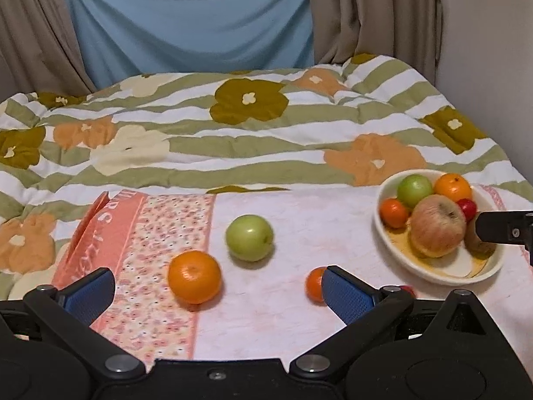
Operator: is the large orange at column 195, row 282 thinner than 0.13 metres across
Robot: Yes.
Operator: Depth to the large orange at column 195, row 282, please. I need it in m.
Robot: 0.328 metres.
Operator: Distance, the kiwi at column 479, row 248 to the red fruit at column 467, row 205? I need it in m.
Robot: 0.057 metres.
